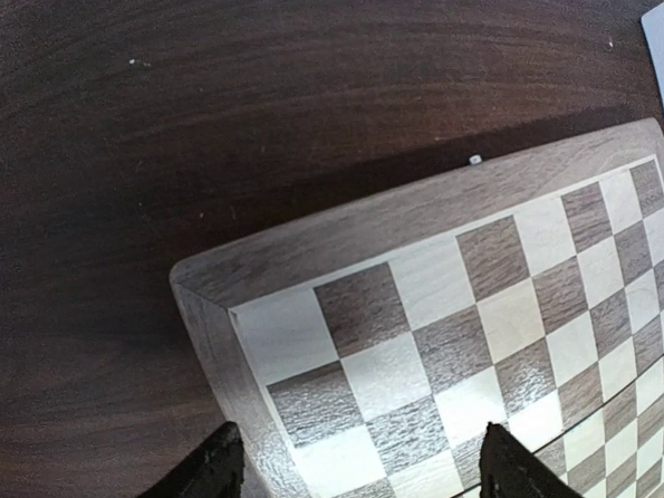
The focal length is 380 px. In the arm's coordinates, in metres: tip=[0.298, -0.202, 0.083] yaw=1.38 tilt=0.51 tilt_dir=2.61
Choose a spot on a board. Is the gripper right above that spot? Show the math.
Board: at (439, 341)
Going straight down, the gripper lands at: (340, 391)
Error right in the image ≈ 0.040 m
Error up in the image ≈ 0.019 m
Image right, in the arm's axes = (cos(yaw), sin(yaw)) = (cos(1.38), sin(1.38)) = (0.190, 0.982)
Image up, in the arm's axes = (-sin(yaw), cos(yaw)) = (-0.982, 0.190)
Move = error right × image right + error up × image up = 0.040 × (0.190, 0.982) + 0.019 × (-0.982, 0.190) = (-0.011, 0.043) m
Goal = tip + move = (0.298, -0.202) + (-0.011, 0.043) = (0.287, -0.159) m
Distance to move = √((-0.011)² + 0.043²) = 0.044 m
Lined up (within 0.02 m)? 0.044 ≥ 0.02, so no
